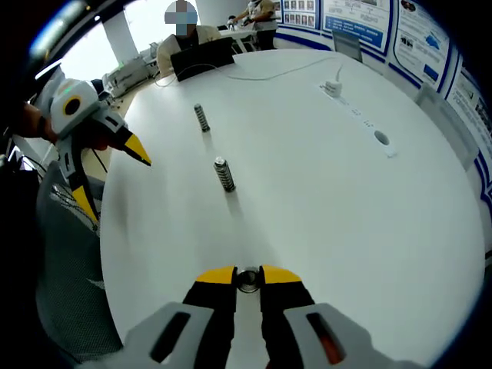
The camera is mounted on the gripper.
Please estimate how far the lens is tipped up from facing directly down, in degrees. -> 31
